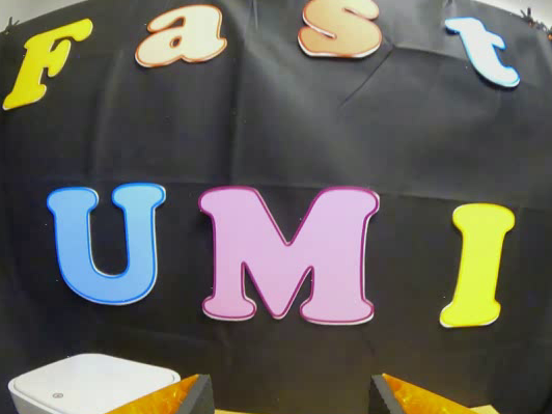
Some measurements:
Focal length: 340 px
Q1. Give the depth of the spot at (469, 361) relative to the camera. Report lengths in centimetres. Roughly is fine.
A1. Its depth is about 60 cm.

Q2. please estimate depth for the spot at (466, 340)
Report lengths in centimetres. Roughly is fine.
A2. The depth is 59 cm.

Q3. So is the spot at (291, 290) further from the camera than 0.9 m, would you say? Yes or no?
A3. no

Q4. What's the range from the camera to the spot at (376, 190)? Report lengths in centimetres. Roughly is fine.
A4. The depth is 60 cm.

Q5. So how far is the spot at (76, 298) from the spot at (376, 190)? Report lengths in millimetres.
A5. About 726 mm apart.

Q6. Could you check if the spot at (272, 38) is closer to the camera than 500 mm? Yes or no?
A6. no

